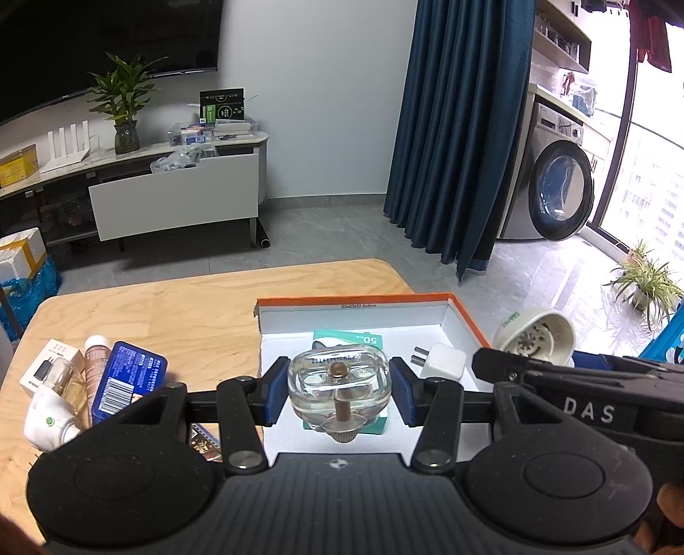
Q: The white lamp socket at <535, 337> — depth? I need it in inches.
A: 6.3
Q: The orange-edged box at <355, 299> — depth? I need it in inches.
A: 13.8
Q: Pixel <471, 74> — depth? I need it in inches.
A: 36.6
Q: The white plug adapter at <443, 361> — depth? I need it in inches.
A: 11.9
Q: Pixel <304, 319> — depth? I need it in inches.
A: 13.7
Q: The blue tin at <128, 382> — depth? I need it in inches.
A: 8.9
